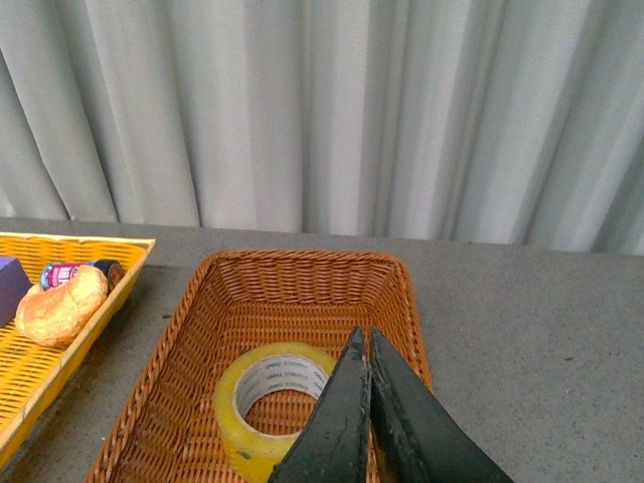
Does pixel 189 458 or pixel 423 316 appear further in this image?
pixel 423 316

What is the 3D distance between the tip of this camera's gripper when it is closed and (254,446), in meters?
0.223

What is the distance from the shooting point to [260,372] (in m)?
0.357

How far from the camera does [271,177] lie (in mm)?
611

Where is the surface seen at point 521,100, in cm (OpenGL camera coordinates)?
(26.6, 19.6, -53.2)

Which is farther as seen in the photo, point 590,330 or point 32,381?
point 590,330

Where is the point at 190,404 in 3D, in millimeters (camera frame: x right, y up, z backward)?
(-120, -144, -364)

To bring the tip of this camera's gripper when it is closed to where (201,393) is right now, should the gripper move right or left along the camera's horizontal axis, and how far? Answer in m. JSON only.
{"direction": "left", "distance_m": 0.124}

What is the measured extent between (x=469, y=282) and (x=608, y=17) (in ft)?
1.222

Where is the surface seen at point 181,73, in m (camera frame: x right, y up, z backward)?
(-0.197, 0.241, -0.556)

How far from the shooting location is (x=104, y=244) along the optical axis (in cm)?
52.0

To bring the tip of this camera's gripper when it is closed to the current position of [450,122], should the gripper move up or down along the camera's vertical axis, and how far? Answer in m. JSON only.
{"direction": "up", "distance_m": 0.194}

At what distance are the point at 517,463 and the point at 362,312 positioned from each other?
0.701 ft

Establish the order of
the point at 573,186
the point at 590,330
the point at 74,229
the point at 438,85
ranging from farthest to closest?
the point at 74,229 → the point at 573,186 → the point at 438,85 → the point at 590,330

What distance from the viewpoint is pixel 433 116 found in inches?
21.84

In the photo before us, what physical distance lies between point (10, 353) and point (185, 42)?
1.418 ft

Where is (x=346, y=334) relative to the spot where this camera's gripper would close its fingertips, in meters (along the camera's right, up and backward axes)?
(0.019, -0.076, -0.348)

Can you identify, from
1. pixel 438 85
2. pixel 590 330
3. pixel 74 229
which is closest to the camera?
pixel 590 330

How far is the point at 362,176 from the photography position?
60.5 cm

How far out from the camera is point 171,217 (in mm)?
671

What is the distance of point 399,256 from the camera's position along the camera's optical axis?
0.615m

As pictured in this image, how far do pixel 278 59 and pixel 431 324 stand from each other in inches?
15.23

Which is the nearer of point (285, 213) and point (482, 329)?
point (482, 329)

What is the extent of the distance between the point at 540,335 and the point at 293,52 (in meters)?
0.466

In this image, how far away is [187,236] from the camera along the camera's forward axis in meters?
0.654

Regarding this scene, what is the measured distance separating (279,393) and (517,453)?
0.717 ft

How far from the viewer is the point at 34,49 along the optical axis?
1.697 feet
